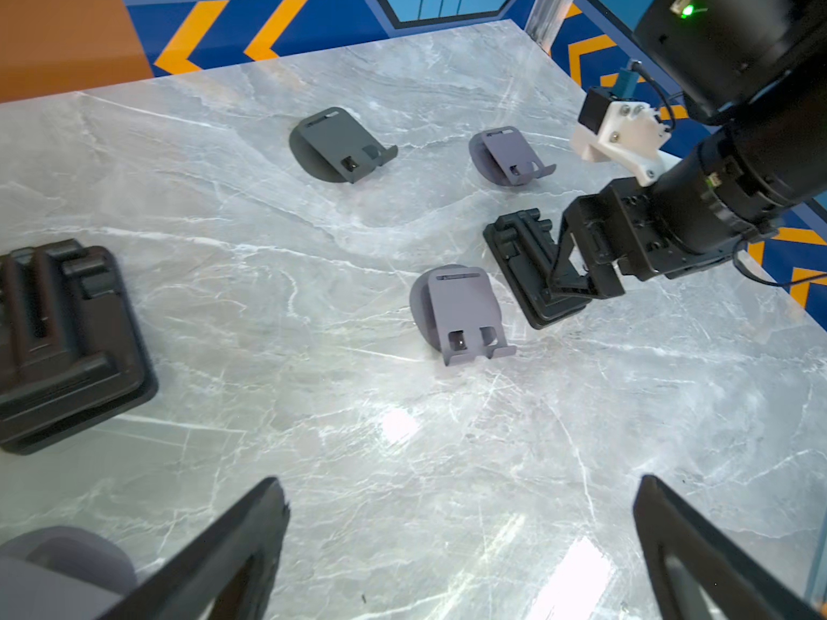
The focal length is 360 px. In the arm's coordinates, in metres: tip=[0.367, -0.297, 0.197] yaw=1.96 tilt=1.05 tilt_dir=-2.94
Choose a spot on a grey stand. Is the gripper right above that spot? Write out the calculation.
Grey stand: at (453, 304)
Going straight down, the gripper lands at: (378, 516)
Gap right in the picture ≈ 0.043 m
Gap up in the picture ≈ 0.144 m
Picture right, in the arm's axes = (cos(yaw), sin(yaw)) = (cos(1.96), sin(1.96)) = (-0.379, 0.925)
Picture up, in the arm's axes = (-sin(yaw), cos(yaw)) = (-0.925, -0.379)
Move = gap right × picture right + gap up × picture up = 0.043 × (-0.379, 0.925) + 0.144 × (-0.925, -0.379) = (-0.149, -0.015) m
Goal = tip + move = (0.367, -0.297) + (-0.149, -0.015) = (0.218, -0.312) m
Length of the move = √((-0.149)² + (-0.015)²) = 0.150 m
Lined up (within 0.02 m)? 0.150 ≥ 0.02, so no
